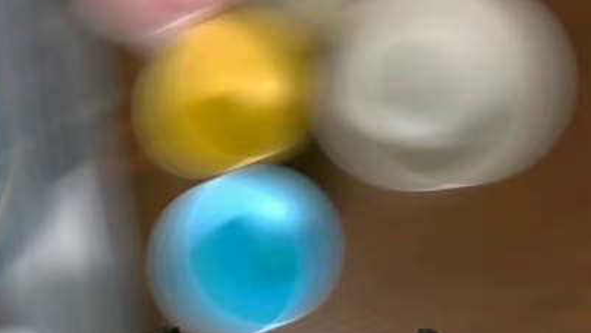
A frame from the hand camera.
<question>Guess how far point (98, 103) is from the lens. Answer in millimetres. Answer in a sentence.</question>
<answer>The camera sees point (98, 103) at a depth of 337mm.</answer>
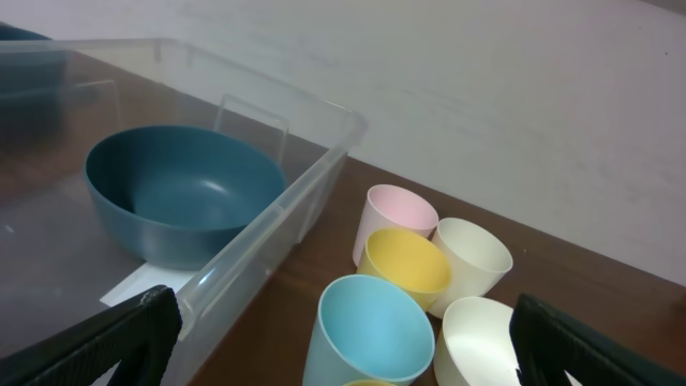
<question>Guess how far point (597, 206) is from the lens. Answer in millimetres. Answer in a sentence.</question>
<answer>The camera sees point (597, 206) at a depth of 562mm.</answer>
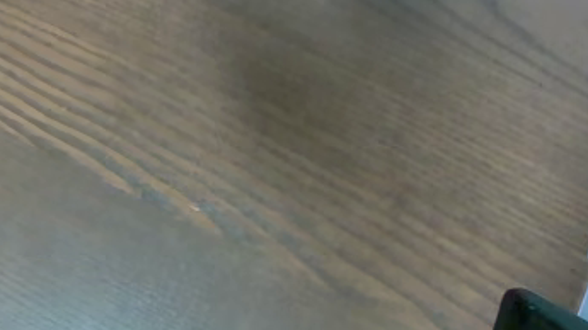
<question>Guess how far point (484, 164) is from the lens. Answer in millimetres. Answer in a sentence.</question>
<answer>The camera sees point (484, 164) at a depth of 392mm.</answer>
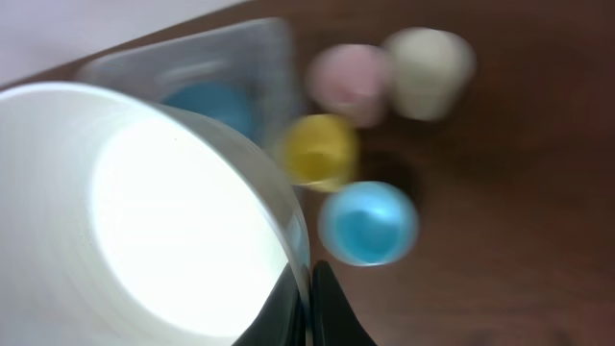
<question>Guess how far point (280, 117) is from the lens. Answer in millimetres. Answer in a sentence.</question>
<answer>The camera sees point (280, 117) at a depth of 456mm.</answer>
